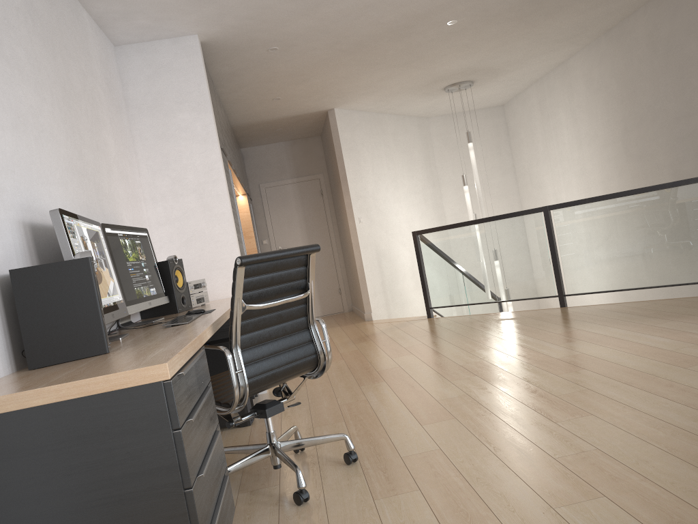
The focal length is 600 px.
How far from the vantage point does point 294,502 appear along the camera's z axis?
2355 millimetres

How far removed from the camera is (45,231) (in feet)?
8.03

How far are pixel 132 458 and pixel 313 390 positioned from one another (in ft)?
9.34

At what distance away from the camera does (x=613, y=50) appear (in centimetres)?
633

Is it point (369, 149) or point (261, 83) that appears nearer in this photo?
point (261, 83)

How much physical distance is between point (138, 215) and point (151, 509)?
2944 millimetres

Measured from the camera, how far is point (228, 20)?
4305 millimetres

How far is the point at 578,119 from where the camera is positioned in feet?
23.9

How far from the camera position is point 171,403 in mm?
1513

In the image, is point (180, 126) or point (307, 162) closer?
point (180, 126)

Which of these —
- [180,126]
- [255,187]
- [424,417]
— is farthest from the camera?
[255,187]

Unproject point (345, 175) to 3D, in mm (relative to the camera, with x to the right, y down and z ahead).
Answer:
(-47, -1082, 7587)

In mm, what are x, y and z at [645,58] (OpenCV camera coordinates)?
(2870, -1967, 5844)

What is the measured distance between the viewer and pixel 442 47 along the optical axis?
5.88 m

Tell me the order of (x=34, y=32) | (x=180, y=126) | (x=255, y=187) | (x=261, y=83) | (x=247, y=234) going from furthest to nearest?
1. (x=255, y=187)
2. (x=247, y=234)
3. (x=261, y=83)
4. (x=180, y=126)
5. (x=34, y=32)

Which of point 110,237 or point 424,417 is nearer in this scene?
point 110,237

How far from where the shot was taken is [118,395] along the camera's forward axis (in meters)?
1.49

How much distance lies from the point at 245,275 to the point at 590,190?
238 inches

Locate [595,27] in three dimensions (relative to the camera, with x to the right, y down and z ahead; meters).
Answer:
(2.51, -2.39, 6.17)

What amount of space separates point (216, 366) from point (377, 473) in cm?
146

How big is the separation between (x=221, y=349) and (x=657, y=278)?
444 centimetres

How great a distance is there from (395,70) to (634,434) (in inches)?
190

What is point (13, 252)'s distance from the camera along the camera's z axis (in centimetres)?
212
